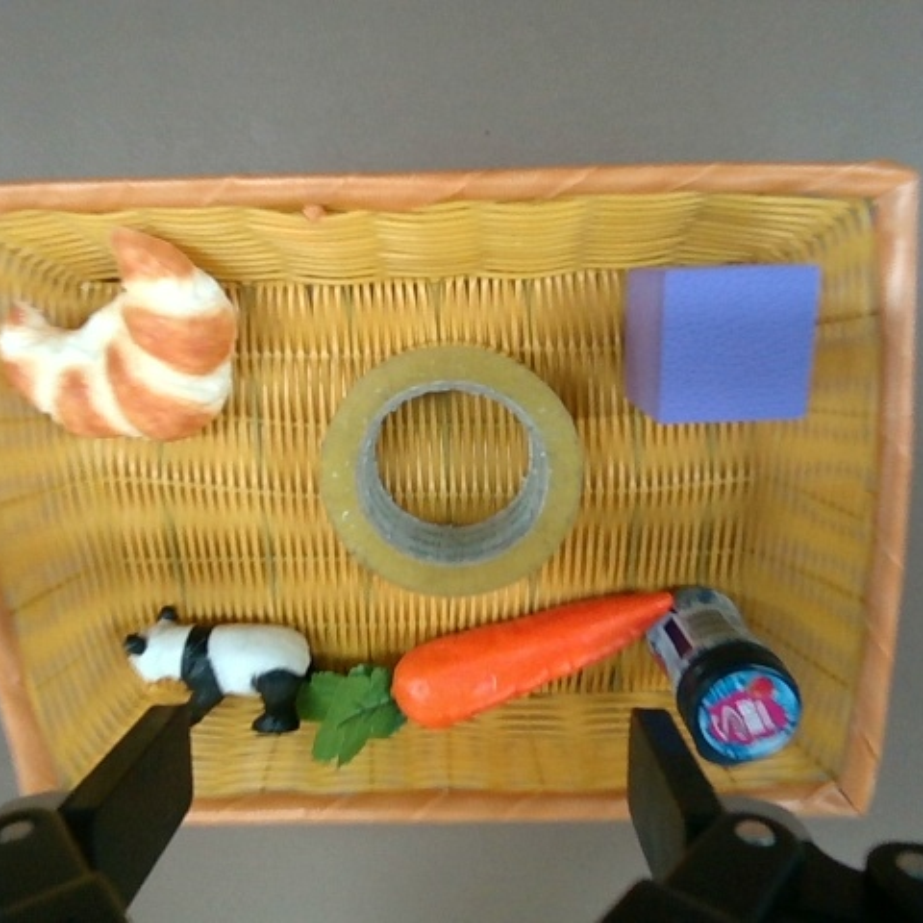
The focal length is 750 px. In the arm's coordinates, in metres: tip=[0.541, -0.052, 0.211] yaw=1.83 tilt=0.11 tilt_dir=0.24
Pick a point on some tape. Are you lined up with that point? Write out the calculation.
Tape: pixel (435, 558)
Spot straight below the gripper: (436, 508)
Offset right in the image ~ 0.000 m
Offset up in the image ~ -0.011 m
Image right, in the arm's axes = (cos(yaw), sin(yaw)) = (cos(1.83), sin(1.83)) = (-0.256, 0.967)
Image up, in the arm's axes = (-sin(yaw), cos(yaw)) = (-0.967, -0.256)
Move = offset right * image right + offset up * image up = 0.000 * (-0.256, 0.967) + (-0.011) * (-0.967, -0.256) = (0.011, 0.003) m
Goal = tip + move = (0.541, -0.052) + (0.011, 0.003) = (0.552, -0.049) m
Distance to move = sqrt(0.011**2 + 0.003**2) = 0.011 m
Lined up (within 0.02 m)? 0.011 < 0.02, so yes
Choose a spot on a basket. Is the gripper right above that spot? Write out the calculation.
Basket: pixel (349, 270)
Spot straight below the gripper: (436, 508)
Offset right in the image ~ -0.037 m
Offset up in the image ~ 0.116 m
Image right, in the arm's axes = (cos(yaw), sin(yaw)) = (cos(1.83), sin(1.83)) = (-0.256, 0.967)
Image up, in the arm's axes = (-sin(yaw), cos(yaw)) = (-0.967, -0.256)
Move = offset right * image right + offset up * image up = -0.037 * (-0.256, 0.967) + 0.116 * (-0.967, -0.256) = (-0.103, -0.065) m
Goal = tip + move = (0.541, -0.052) + (-0.103, -0.065) = (0.438, -0.117) m
Distance to move = sqrt((-0.103)**2 + (-0.065)**2) = 0.122 m
Lined up (within 0.02 m)? 0.122 >= 0.02, so no
